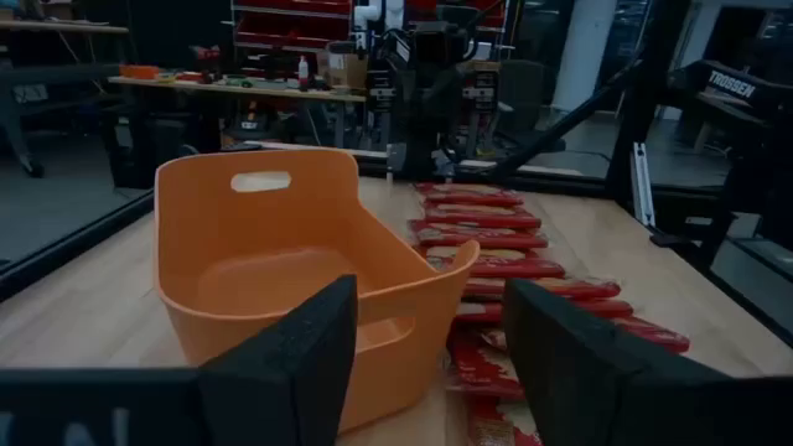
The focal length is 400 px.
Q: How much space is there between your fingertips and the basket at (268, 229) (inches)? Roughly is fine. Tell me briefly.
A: Around 14 in to the basket.
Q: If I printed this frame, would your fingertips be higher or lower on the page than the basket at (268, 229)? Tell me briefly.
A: The fingertips are lower in the frame.
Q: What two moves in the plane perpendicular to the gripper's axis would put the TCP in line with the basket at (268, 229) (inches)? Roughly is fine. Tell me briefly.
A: The gripper should go 6 in left and 4 in down.
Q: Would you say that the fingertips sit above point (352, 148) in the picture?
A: No.
